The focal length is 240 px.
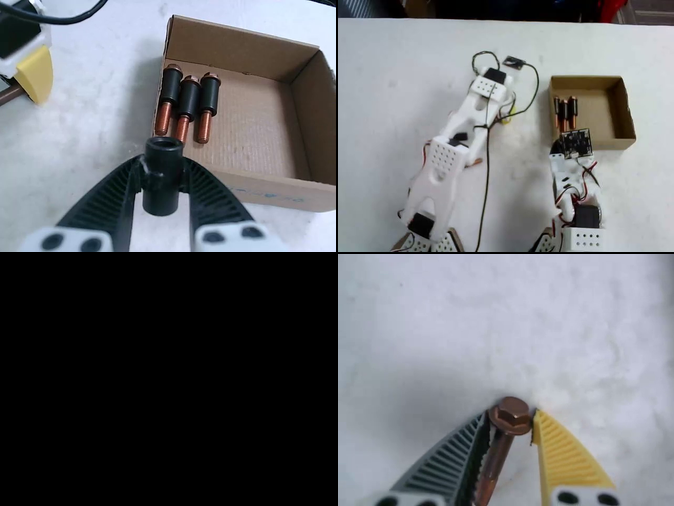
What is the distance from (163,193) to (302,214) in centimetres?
13.3

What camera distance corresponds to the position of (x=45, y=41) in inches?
6.50

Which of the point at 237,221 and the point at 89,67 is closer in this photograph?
the point at 237,221

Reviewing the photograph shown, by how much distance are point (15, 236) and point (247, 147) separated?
0.601 ft

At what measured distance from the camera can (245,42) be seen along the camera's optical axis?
0.730ft

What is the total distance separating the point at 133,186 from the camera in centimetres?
11.1

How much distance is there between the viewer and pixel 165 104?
0.668ft

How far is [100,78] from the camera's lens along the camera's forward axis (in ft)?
0.729

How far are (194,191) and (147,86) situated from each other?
14.7 centimetres

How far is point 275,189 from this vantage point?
6.28 inches

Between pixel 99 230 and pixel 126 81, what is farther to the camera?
pixel 126 81

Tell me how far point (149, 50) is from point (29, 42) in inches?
4.84

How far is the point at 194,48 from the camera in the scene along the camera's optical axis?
232 millimetres

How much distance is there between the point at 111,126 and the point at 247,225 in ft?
0.480

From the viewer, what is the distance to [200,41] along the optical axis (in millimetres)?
225

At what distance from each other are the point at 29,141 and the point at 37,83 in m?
0.045

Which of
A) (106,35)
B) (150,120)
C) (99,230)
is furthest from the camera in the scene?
(106,35)

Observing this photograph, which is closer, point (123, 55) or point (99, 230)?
point (99, 230)

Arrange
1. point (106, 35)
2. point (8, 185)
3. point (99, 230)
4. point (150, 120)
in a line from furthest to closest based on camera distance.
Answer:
point (106, 35)
point (150, 120)
point (8, 185)
point (99, 230)

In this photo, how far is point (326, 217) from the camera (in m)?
0.190

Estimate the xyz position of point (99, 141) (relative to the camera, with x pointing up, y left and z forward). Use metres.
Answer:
(-0.013, 0.059, 0.190)

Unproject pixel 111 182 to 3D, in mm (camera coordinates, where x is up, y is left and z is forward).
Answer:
(-25, 27, 106)

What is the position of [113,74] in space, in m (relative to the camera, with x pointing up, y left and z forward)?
(0.049, 0.057, 0.227)
